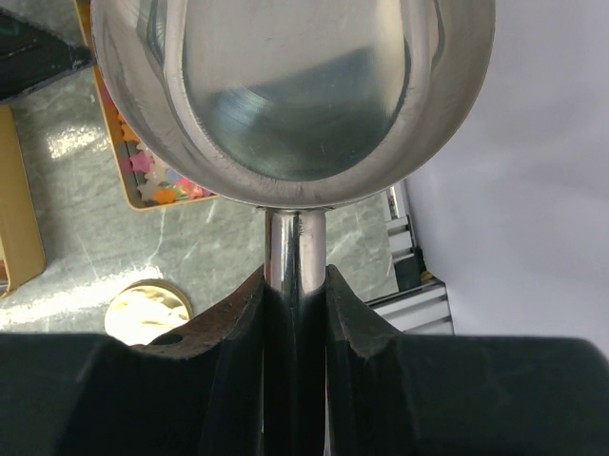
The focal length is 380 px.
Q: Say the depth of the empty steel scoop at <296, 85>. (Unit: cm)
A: The depth is 12.5 centimetres.
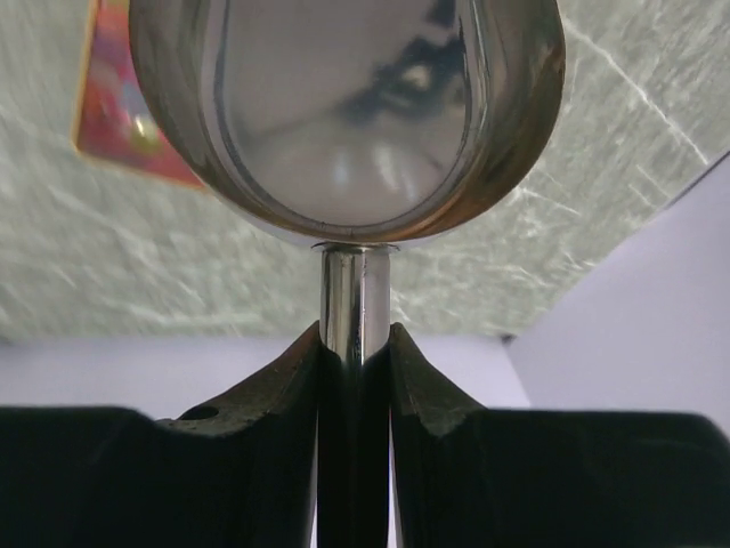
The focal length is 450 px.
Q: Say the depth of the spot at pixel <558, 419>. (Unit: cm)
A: The depth is 3.3 centimetres.
